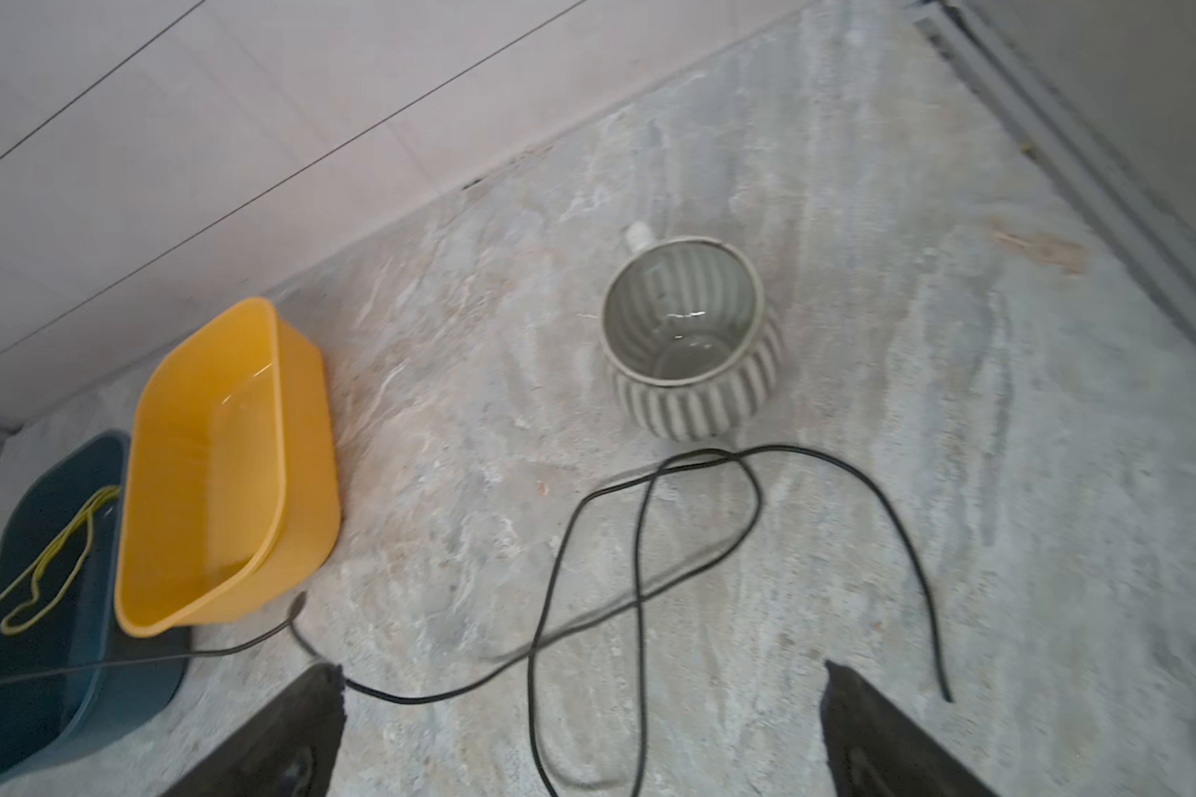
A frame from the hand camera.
To bring the yellow bin at 233,501 to the middle of the view, should the viewport pan right or left?
[A] right
[B] left
Answer: [B] left
Claim one: the striped mug is bigger than the yellow bin at 233,501. Claim two: the yellow bin at 233,501 is bigger than the striped mug. Which claim is true, claim two or claim one?
[A] claim one
[B] claim two
Answer: [B] claim two
Which is more likely to get stuck when fed through a small hole, the yellow bin at 233,501 or the striped mug?
[A] the striped mug
[B] the yellow bin
Answer: [B] the yellow bin
